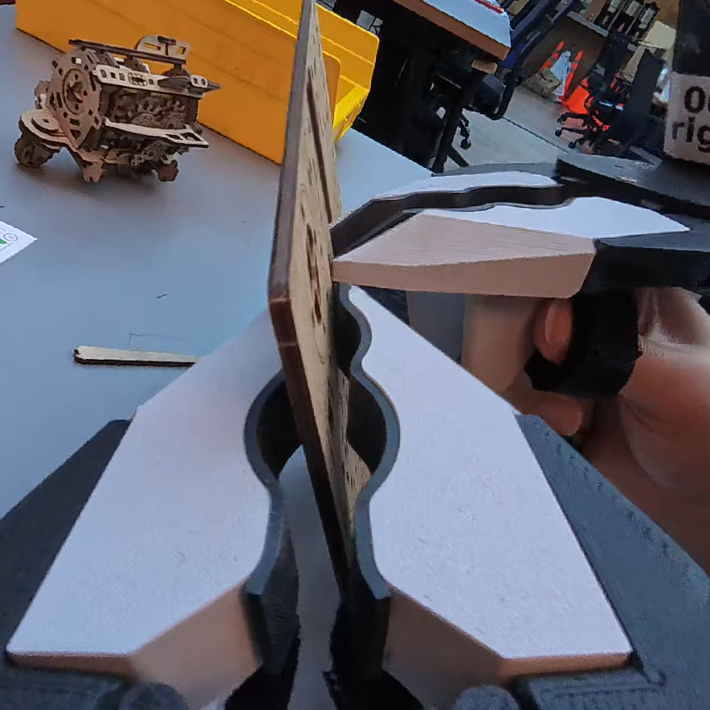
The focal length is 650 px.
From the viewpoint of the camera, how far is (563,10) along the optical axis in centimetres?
243.5

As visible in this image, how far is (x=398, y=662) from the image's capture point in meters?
0.073

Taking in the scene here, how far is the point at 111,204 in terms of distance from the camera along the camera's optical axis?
39.1 centimetres

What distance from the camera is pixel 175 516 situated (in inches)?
3.12

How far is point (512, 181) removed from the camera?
0.658 ft

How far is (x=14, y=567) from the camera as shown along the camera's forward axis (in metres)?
0.072

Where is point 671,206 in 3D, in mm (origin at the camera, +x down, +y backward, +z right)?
(-45, -195, 94)

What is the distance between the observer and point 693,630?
68mm

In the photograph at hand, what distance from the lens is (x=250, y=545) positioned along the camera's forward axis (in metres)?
0.076

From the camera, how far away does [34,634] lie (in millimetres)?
66
